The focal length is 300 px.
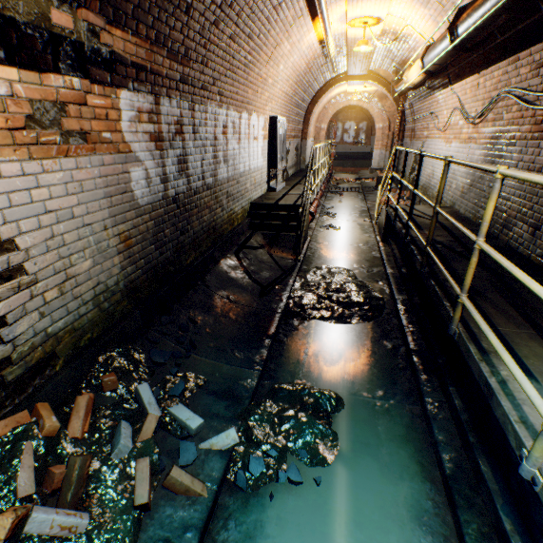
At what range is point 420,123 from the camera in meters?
10.6

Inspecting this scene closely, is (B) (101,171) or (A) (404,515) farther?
(B) (101,171)

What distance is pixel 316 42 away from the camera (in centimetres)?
795

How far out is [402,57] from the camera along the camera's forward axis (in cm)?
929

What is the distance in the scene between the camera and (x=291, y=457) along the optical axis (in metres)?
2.49

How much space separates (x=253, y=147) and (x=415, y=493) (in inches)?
273

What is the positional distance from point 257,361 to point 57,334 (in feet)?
6.30

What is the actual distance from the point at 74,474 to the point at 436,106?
10.6 meters

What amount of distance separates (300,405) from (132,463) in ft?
4.97

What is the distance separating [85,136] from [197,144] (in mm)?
2144

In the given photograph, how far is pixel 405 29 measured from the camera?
24.2ft

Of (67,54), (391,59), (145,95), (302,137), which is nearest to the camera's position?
(67,54)

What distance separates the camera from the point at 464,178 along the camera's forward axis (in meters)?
6.39

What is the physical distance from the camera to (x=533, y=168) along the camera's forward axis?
4.07 m

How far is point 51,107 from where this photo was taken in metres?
2.24

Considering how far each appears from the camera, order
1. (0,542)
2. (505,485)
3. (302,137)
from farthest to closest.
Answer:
(302,137) → (505,485) → (0,542)

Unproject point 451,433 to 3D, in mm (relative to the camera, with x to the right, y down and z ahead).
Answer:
(1543, 1392, 2559)

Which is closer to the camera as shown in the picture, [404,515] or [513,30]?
[404,515]

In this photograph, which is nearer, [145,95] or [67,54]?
[67,54]

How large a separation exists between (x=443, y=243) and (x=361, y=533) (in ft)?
12.7

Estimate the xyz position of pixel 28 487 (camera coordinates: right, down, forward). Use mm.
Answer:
(-1495, 1329, 1806)

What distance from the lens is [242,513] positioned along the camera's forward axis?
210 centimetres

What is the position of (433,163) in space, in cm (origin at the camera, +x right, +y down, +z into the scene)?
(458, -305, 879)
